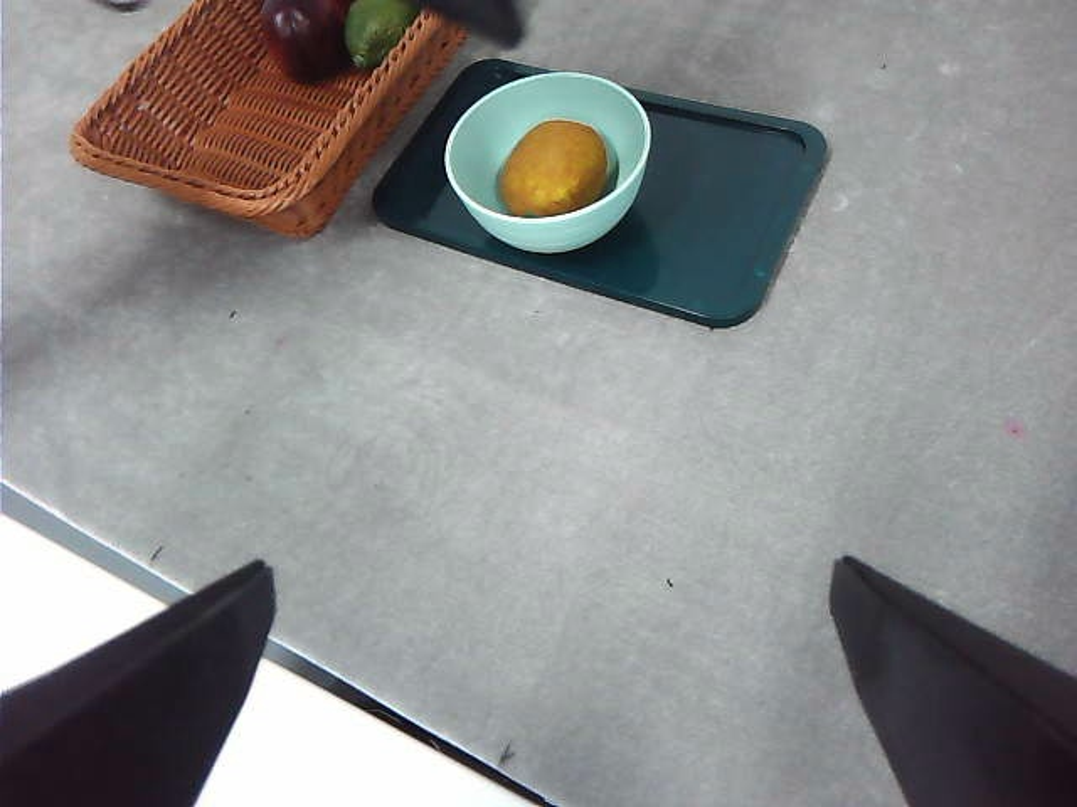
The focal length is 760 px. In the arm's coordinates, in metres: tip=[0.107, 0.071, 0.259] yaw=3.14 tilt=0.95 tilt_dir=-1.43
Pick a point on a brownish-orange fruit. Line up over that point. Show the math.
Brownish-orange fruit: pixel (554, 165)
Where the gripper would land: (661, 768)
Offset right in the picture ≈ -0.035 m
Offset up in the picture ≈ 0.313 m
Picture right, in the arm's axes = (cos(yaw), sin(yaw)) = (cos(3.14), sin(3.14)) = (-1.000, 0.002)
Picture up, in the arm's axes = (-sin(yaw), cos(yaw)) = (-0.002, -1.000)
Move = offset right * picture right + offset up * picture up = -0.035 * (-1.000, 0.002) + 0.313 * (-0.002, -1.000) = (0.034, -0.313) m
New position = tip + move = (0.107, 0.071) + (0.034, -0.313) = (0.141, -0.242) m
Length of the move = sqrt(0.034^2 + (-0.313)^2) = 0.315 m
Lined up to begin with (within 0.02 m)? 0.315 >= 0.02, so no
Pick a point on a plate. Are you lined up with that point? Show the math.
Plate: pixel (724, 202)
Where the gripper would land: (661, 768)
Offset right in the picture ≈ 0.062 m
Offset up in the picture ≈ 0.316 m
Picture right, in the arm's axes = (cos(yaw), sin(yaw)) = (cos(3.14), sin(3.14)) = (-1.000, 0.002)
Picture up, in the arm's axes = (-sin(yaw), cos(yaw)) = (-0.002, -1.000)
Move = offset right * picture right + offset up * picture up = 0.062 * (-1.000, 0.002) + 0.316 * (-0.002, -1.000) = (-0.063, -0.316) m
New position = tip + move = (0.107, 0.071) + (-0.063, -0.316) = (0.044, -0.245) m
Length of the move = sqrt((-0.063)^2 + (-0.316)^2) = 0.322 m
Lined up (within 0.02 m)? 0.322 >= 0.02, so no
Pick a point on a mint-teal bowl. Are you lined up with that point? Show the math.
Mint-teal bowl: pixel (556, 232)
Where the gripper would land: (661, 768)
Offset right in the picture ≈ -0.035 m
Offset up in the picture ≈ 0.264 m
Picture right, in the arm's axes = (cos(yaw), sin(yaw)) = (cos(3.14), sin(3.14)) = (-1.000, 0.002)
Picture up, in the arm's axes = (-sin(yaw), cos(yaw)) = (-0.002, -1.000)
Move = offset right * picture right + offset up * picture up = -0.035 * (-1.000, 0.002) + 0.264 * (-0.002, -1.000) = (0.034, -0.264) m
New position = tip + move = (0.107, 0.071) + (0.034, -0.264) = (0.141, -0.193) m
Length of the move = sqrt(0.034^2 + (-0.264)^2) = 0.266 m
Lined up (within 0.02 m)? 0.266 >= 0.02, so no
